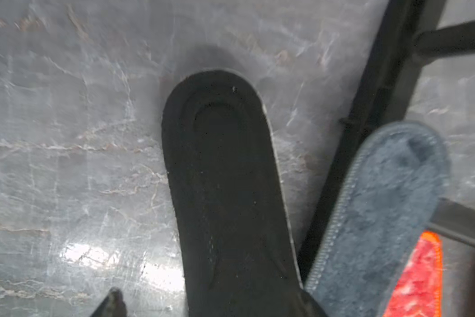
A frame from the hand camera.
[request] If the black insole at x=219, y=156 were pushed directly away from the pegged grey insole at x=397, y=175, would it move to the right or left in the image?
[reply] left
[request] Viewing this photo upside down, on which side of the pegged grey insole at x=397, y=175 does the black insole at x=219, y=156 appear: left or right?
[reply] right
